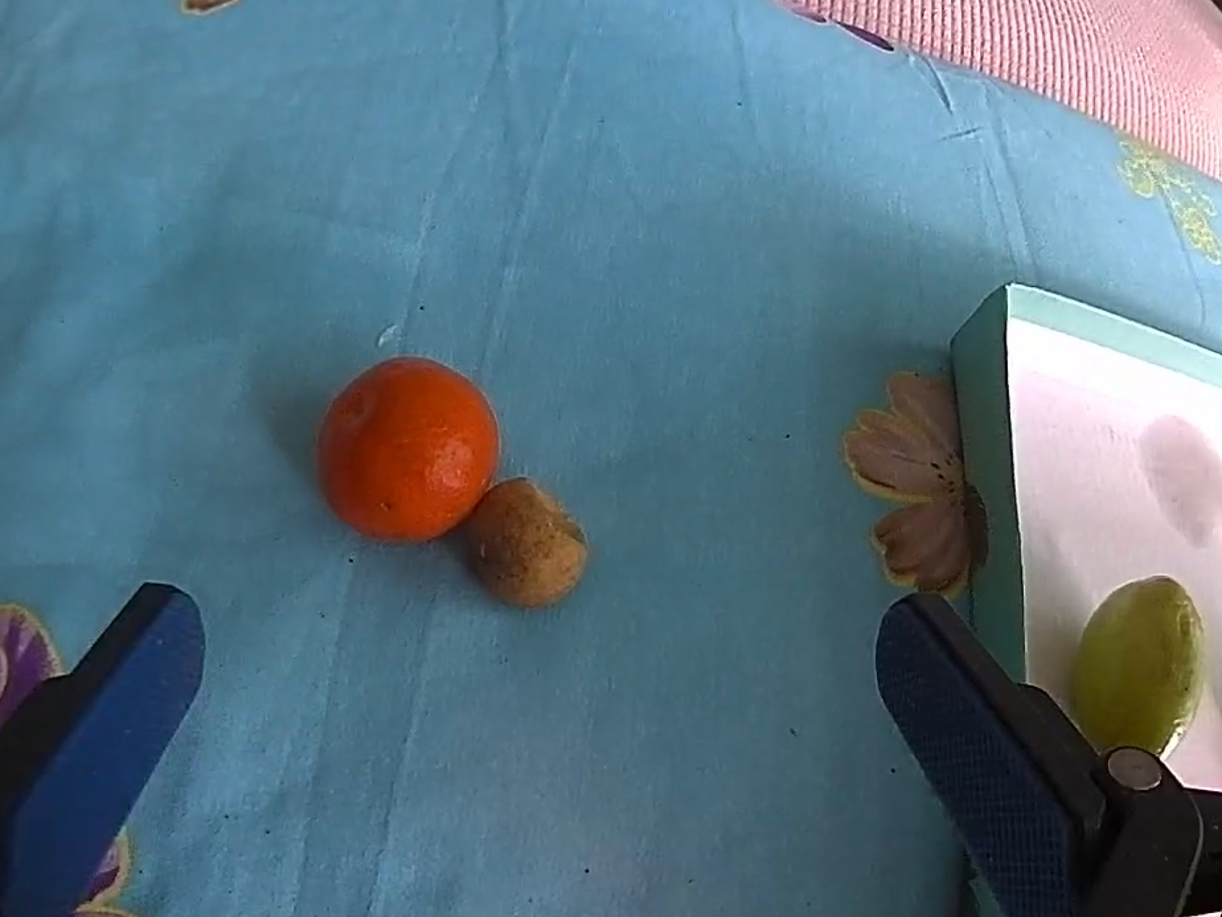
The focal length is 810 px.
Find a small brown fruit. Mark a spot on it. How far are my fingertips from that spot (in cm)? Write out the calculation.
Where the fingertips would meet: at (533, 565), depth: about 13.1 cm
Small brown fruit: at (530, 540), depth: about 16.1 cm
Ahead = object depth - fingertip depth = 16.1 - 13.1 = 3.0 cm
Right of the fingertips: about -0.1 cm
Down from the fingertips: about 0.3 cm
Straight-line distance = sqrt(ahead^2 + right^2 + down^2) = sqrt(3.0^2 + (-0.1)^2 + 0.3^2) = 3.0 cm
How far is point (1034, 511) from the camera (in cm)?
20.0
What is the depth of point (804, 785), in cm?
15.6
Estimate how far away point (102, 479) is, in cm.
16.6
